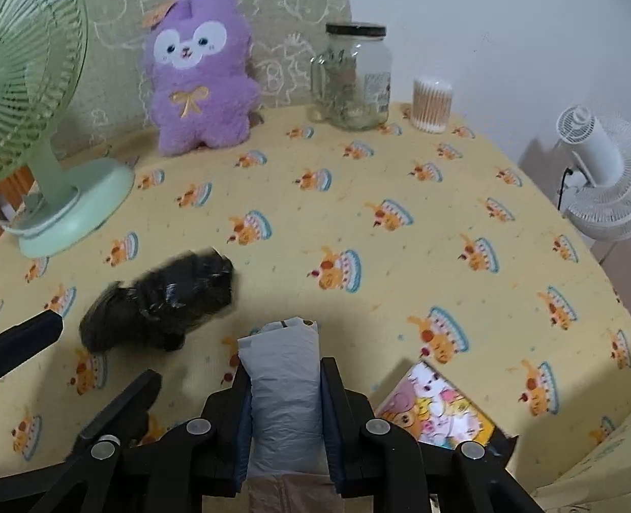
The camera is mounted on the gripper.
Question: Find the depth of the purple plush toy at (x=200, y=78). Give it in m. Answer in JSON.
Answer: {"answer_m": 0.30}

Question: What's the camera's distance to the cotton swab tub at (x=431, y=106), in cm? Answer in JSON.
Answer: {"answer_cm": 37}

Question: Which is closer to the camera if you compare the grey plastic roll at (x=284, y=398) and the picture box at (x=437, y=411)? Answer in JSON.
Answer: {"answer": "grey plastic roll"}

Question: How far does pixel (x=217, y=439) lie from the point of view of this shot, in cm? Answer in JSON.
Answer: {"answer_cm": 7}

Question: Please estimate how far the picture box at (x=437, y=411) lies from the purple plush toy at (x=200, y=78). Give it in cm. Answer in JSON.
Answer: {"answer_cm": 37}

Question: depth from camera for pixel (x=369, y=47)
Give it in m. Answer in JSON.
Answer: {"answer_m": 0.31}

